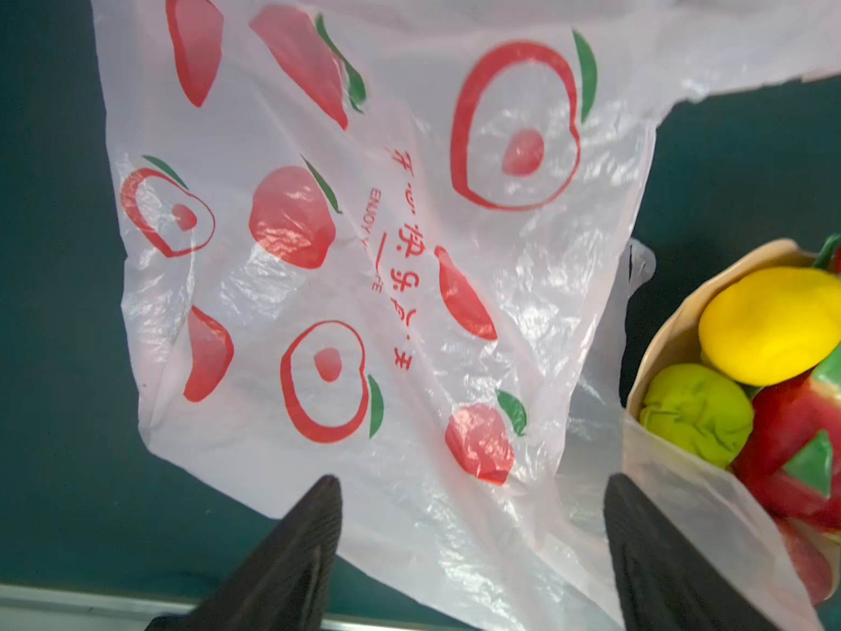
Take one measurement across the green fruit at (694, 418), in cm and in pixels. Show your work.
Actual size ≈ 5.1 cm
Edges: (679, 447), (718, 373)
Size in pixels = √((718 − 679)² + (447 − 373)²) = 84 px
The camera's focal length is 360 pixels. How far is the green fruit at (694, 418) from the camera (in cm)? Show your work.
Depth = focal length × actual size ÷ size in pixels = 360 × 5.1 ÷ 84 = 21.9 cm
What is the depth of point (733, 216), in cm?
29.5
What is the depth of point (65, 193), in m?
0.252
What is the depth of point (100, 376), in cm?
27.4
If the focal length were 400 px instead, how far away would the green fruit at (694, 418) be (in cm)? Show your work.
Depth = focal length × actual size ÷ size in pixels = 400 × 5.1 ÷ 84 = 24.3 cm
